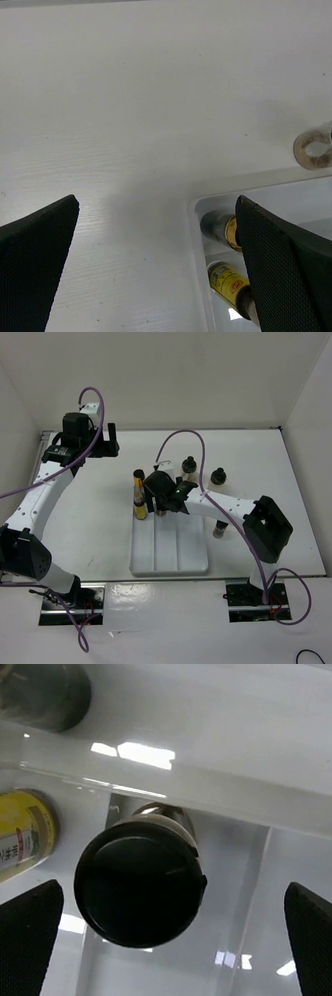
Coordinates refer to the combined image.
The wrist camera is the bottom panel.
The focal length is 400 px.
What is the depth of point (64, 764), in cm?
22.2
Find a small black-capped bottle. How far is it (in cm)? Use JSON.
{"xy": [140, 883], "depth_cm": 12.2}
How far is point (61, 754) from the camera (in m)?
0.222
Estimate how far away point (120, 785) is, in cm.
22.3
